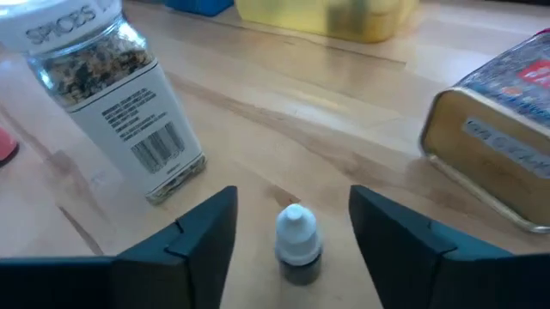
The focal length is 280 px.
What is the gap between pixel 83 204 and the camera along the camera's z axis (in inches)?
6.67

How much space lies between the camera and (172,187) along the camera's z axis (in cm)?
16.0

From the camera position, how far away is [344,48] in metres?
0.241

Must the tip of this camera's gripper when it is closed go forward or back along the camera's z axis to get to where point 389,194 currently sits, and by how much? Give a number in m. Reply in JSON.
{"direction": "forward", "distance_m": 0.034}

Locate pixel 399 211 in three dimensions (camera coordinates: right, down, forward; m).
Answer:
(0.037, 0.017, 0.083)

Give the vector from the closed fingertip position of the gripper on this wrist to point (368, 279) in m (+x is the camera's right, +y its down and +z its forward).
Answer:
(0.030, 0.035, 0.009)

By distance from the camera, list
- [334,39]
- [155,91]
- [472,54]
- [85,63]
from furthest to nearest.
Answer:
[334,39]
[472,54]
[155,91]
[85,63]

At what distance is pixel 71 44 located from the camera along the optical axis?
97 millimetres

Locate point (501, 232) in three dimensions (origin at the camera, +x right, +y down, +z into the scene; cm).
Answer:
(10.1, 3.5, 12.3)

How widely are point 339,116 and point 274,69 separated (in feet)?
0.263

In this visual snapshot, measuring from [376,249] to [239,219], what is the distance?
7.9cm

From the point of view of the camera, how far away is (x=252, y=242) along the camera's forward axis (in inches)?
5.41

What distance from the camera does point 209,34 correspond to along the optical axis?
29.9 centimetres

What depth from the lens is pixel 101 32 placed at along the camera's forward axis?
10.2 centimetres

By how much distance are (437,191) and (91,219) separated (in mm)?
191

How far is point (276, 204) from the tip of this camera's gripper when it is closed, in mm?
42

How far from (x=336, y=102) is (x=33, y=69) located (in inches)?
6.41

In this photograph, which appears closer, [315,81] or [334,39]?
[315,81]

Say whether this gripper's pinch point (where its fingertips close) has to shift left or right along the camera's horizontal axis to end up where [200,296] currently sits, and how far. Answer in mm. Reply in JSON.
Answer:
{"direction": "left", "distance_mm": 28}

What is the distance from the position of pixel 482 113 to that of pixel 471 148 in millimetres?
20

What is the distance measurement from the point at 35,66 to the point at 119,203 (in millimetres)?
92

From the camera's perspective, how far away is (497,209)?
0.424 ft

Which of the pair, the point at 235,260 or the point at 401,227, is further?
the point at 235,260

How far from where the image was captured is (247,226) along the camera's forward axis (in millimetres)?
144

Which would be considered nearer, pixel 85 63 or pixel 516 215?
pixel 85 63

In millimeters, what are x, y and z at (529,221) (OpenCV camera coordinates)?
(113, 30, 122)

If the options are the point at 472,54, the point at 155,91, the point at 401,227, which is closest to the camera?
the point at 401,227
